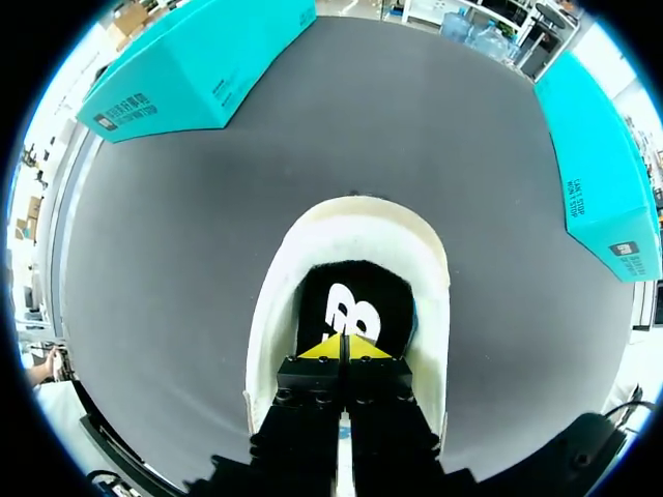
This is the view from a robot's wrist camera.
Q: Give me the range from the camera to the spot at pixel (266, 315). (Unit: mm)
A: Approximately 85 mm.
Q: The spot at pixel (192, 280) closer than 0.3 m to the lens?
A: Yep.
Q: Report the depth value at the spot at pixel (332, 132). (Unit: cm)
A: Approximately 17.7 cm.
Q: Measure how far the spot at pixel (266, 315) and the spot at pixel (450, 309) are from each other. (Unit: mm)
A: Approximately 142 mm.
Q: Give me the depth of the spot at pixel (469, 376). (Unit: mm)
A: Approximately 153 mm.
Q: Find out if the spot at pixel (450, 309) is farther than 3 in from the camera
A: Yep.
